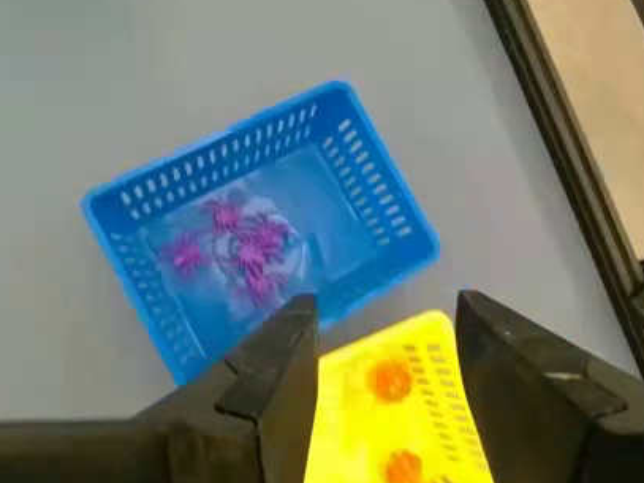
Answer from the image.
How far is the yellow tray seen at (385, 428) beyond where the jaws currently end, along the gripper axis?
15 cm.
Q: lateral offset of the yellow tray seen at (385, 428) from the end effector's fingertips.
2 cm right.
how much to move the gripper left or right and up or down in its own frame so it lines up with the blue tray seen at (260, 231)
6 cm left, 5 cm down.
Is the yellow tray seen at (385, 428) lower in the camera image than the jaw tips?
Yes.
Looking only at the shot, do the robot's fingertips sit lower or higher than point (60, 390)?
Higher.
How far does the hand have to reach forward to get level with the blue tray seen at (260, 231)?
20 cm.
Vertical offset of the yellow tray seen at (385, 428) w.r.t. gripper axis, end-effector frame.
16 cm down.
